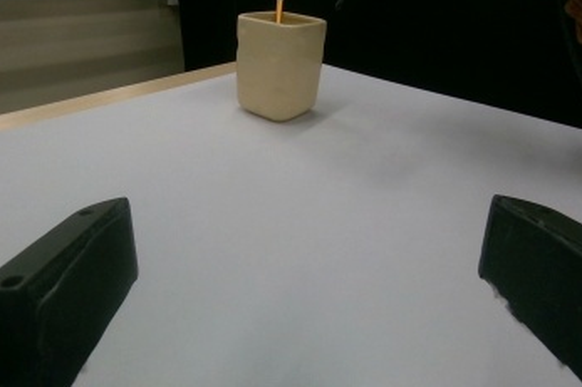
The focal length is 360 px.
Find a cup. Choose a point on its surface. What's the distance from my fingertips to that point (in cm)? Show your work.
Where the fingertips would meet: pixel (305, 207), depth ≈ 11.2 cm
Cup: pixel (280, 64), depth ≈ 39.1 cm
Forward = object depth − fingertip depth = 39.1 − 11.2 = 27.9 cm
Right of the fingertips ≈ 0.0 cm
Down from the fingertips ≈ -13.8 cm
Total distance = √(forward² + right² + down²) = √(27.9² + 0.0² + (-13.8)²) = 31.1 cm
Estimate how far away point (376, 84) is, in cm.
59.9
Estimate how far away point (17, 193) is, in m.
0.282
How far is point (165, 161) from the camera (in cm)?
34.0
